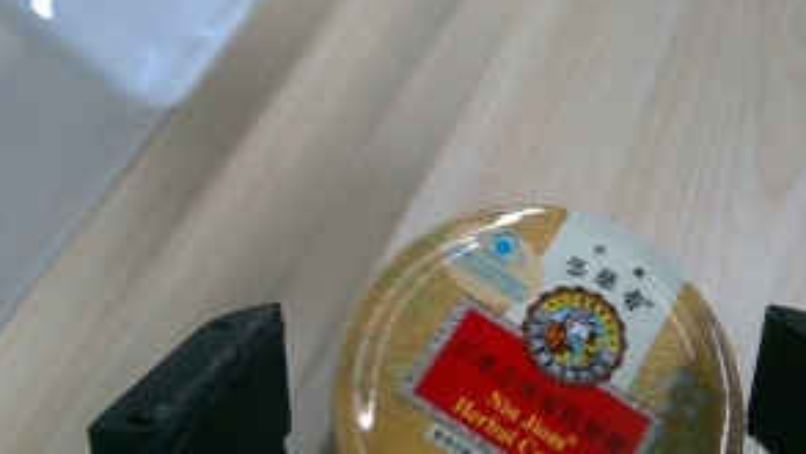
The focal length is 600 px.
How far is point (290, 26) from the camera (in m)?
0.153
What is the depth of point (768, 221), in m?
0.144
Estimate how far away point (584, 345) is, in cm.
10.5
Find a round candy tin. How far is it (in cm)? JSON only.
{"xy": [537, 403], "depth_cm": 10.1}
